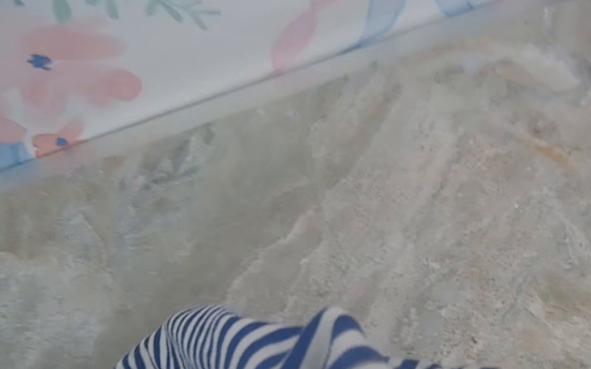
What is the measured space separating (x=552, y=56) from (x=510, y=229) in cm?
12.7

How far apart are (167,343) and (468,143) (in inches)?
8.67

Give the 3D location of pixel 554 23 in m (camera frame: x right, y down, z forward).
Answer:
(0.184, -0.107, 0.356)

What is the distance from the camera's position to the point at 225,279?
302mm

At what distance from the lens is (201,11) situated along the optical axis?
321mm

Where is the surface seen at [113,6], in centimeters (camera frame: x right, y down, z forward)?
(-10.6, -9.7, 30.0)

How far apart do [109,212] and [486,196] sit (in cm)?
23.6

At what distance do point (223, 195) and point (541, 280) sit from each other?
0.194 meters

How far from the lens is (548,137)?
32.0cm

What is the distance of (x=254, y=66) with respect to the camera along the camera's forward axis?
37.3 cm

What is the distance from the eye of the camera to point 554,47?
1.139 feet

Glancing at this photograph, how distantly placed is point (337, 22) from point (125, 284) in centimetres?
21.8

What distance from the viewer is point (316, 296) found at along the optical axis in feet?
0.958

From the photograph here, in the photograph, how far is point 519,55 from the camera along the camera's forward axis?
0.348m

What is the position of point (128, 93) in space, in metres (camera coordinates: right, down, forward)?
(-0.115, -0.059, 0.356)

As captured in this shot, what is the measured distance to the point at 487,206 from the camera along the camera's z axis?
0.305 m

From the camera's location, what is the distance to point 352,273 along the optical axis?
0.296 meters

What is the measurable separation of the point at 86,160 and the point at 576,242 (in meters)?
0.312
